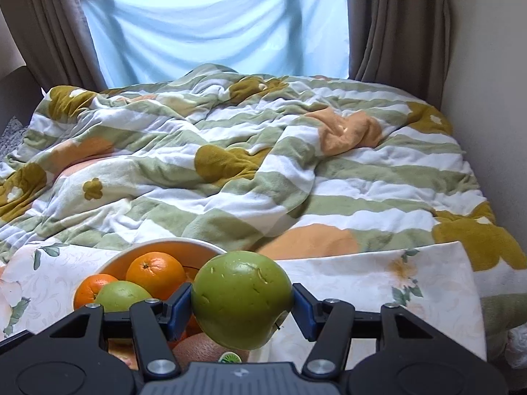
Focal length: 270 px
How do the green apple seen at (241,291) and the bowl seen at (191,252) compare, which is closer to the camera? Looks like the green apple.
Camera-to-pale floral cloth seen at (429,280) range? Approximately 0.227 m.
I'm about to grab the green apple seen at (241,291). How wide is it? About 0.043 m, judging by the image.
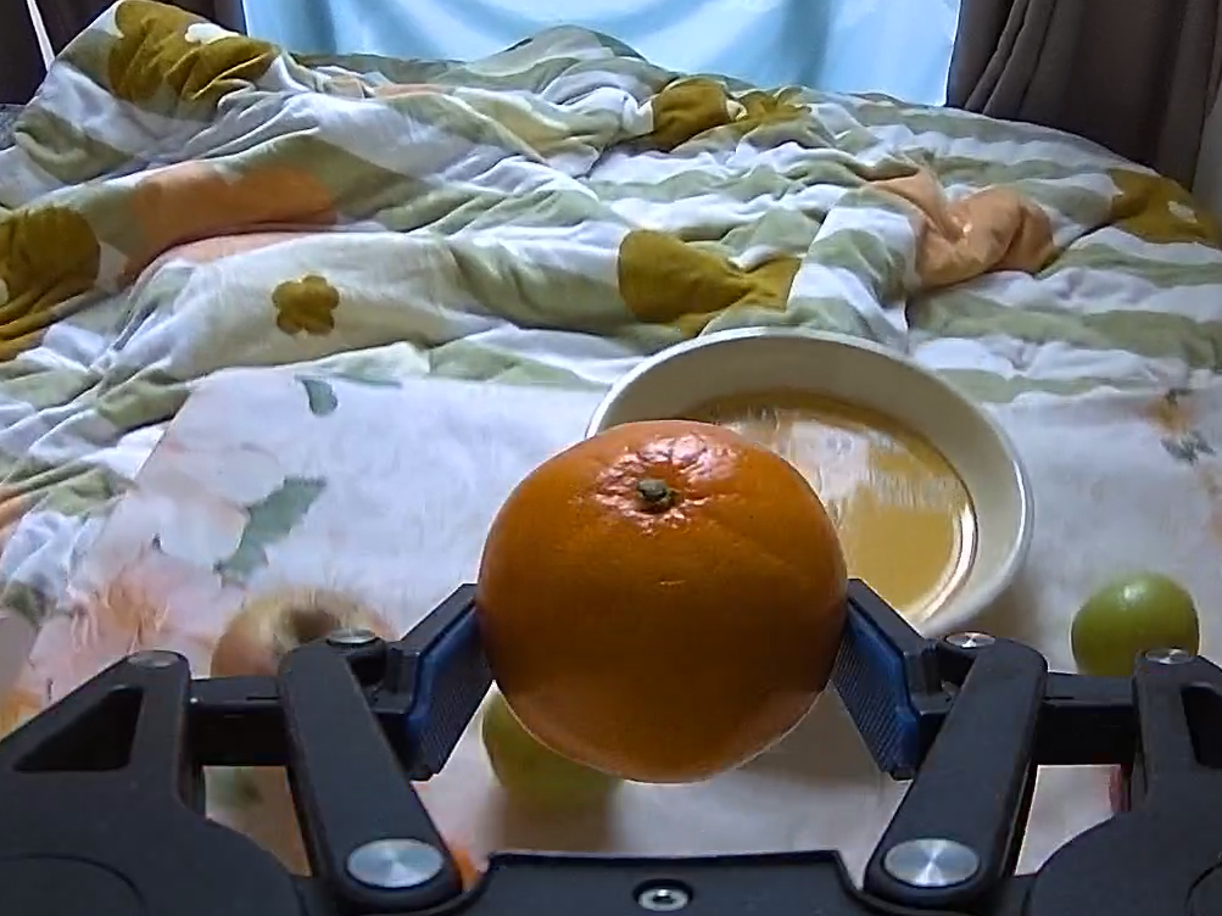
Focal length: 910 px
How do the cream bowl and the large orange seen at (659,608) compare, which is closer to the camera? Looks like the large orange.
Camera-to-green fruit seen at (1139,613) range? Approximately 0.309 m.
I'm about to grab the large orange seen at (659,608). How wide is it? About 0.052 m, judging by the image.
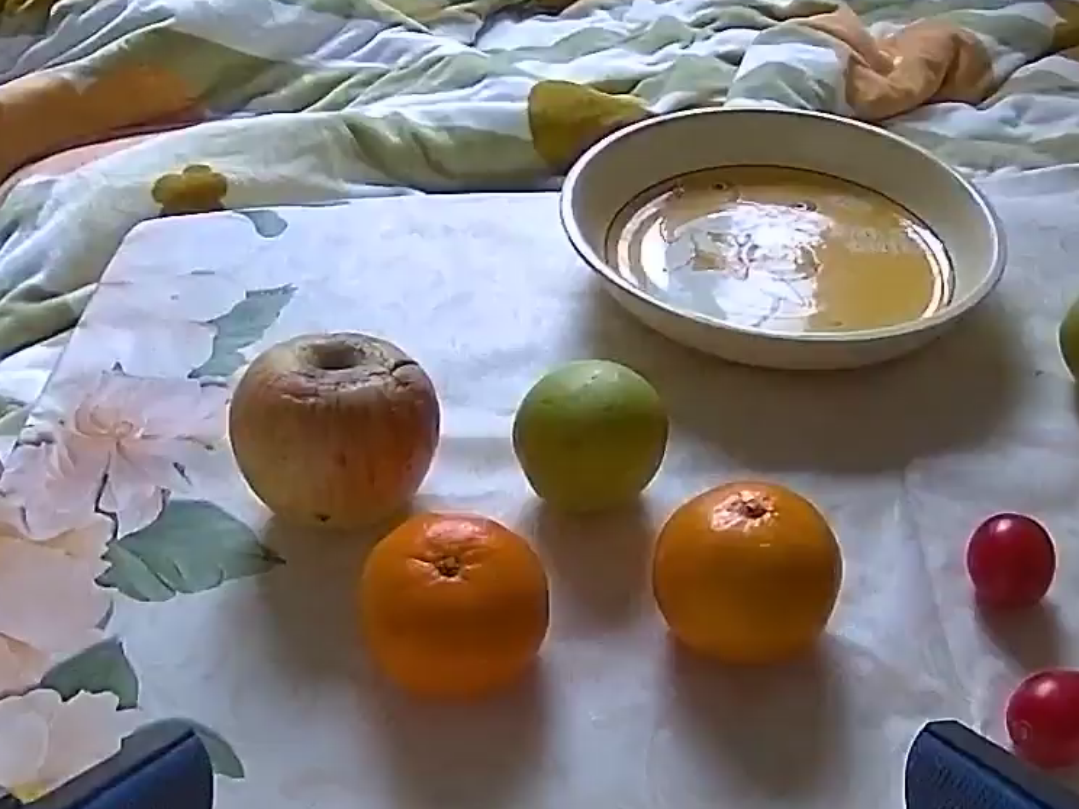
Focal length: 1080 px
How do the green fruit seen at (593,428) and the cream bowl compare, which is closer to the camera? Looks like the green fruit.
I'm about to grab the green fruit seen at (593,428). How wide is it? About 0.051 m, judging by the image.
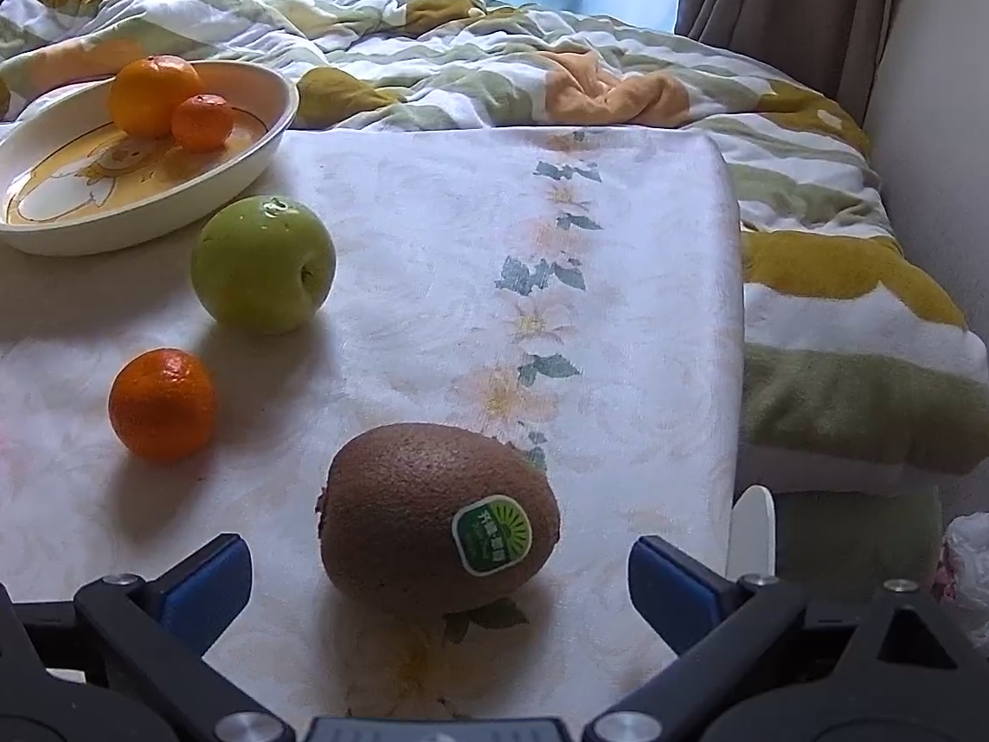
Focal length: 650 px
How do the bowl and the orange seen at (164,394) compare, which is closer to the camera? Looks like the orange.
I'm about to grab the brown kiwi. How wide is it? About 0.061 m, judging by the image.
